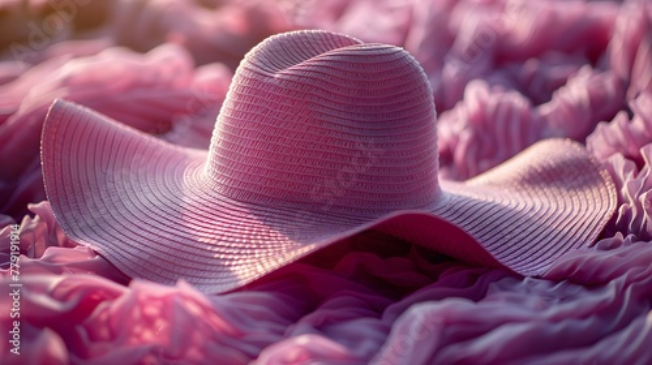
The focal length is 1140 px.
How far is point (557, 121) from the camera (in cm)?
113.7
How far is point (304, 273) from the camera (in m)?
0.85
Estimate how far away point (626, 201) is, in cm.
95.7
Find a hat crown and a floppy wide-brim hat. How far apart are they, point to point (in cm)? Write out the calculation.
Hat crown: at (326, 128), depth ≈ 86.9 cm
Floppy wide-brim hat: at (312, 175), depth ≈ 87.3 cm
Offset in the image plane ≈ 3.8 cm
Depth offset = 87.3 − 86.9 = 0.4 cm
Straight-line distance = √(offset in the image plane² + depth offset²) = √(3.8² + 0.4²) = 3.8 cm
